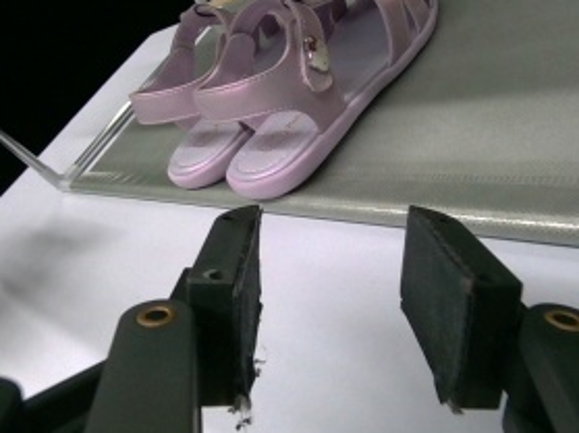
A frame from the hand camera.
Depth estimate for the sandals at (295, 92), please. Report lengths in inches. Answer in a sentence.
Its depth is about 7.6 in.
I need the actual distance from pixel (345, 25) to pixel (106, 274), not the on-screen one. Report lengths in inches. Answer in a sentence.
It comes to 8.7 in.
Along the optical axis, what's the offset from pixel (106, 274) to pixel (146, 168)? Report lengths in inches. Answer in a sentence.
Pixel (146, 168) is farther by 2.4 in.
